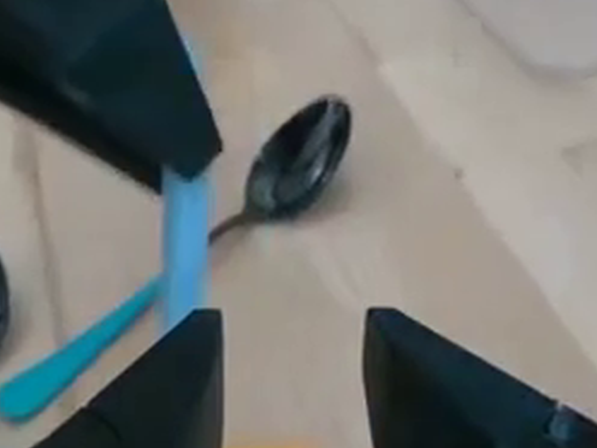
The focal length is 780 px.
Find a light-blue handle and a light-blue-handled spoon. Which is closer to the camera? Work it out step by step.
Light-blue handle: at (37, 384), depth ≈ 31.6 cm
Light-blue-handled spoon: at (299, 155), depth ≈ 35.1 cm
Depths: 31.6 < 35.1
Closer: light-blue handle
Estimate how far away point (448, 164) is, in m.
0.35
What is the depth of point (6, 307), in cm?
33.5
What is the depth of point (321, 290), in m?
0.32
